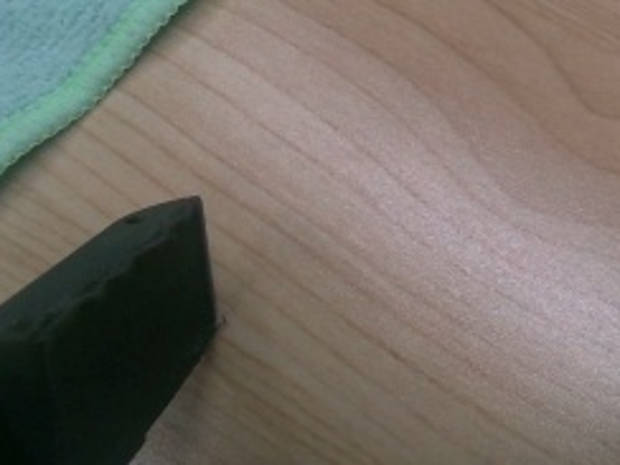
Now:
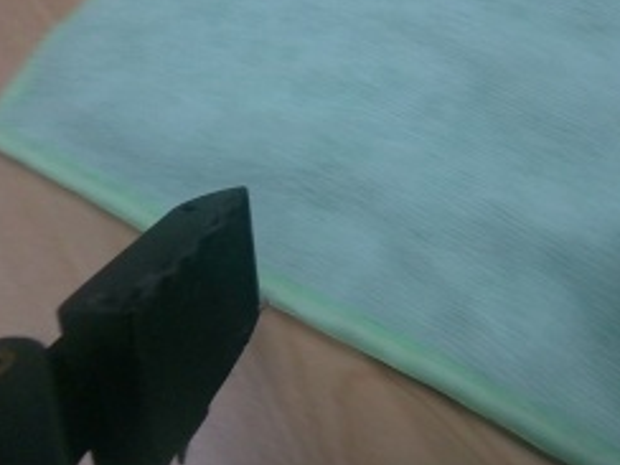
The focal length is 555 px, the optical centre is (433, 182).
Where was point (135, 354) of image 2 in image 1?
on the gripper
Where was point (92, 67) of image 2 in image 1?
out of view
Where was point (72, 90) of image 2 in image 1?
out of view
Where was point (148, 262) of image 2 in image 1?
on the gripper
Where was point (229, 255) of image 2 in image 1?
on the gripper
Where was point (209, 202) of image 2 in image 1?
on the gripper
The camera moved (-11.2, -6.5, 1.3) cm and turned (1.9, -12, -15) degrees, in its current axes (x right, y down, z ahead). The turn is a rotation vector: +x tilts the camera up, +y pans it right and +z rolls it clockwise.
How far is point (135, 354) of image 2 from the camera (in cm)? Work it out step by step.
In image 1: it moves with the camera, so can't triangulate
Depth: about 6.0 cm
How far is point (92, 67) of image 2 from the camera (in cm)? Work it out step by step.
In image 1: out of view, so can't triangulate
Depth: about 16.2 cm
